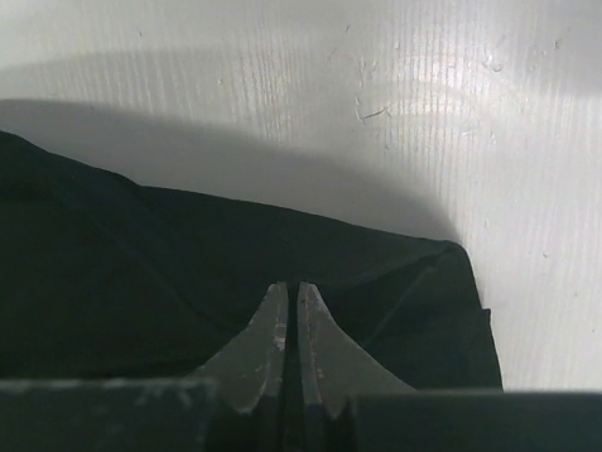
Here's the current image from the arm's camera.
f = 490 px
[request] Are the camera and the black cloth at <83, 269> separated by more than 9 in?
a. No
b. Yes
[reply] b. Yes
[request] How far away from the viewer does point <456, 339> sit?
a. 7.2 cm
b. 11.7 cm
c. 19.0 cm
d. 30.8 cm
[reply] d. 30.8 cm
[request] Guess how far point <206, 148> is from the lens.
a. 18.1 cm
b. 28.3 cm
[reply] b. 28.3 cm
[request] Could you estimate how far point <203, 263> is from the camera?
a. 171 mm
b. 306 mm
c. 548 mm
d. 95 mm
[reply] b. 306 mm
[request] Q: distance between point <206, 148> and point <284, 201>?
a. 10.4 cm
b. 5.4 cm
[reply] b. 5.4 cm
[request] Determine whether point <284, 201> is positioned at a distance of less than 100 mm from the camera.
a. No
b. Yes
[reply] a. No
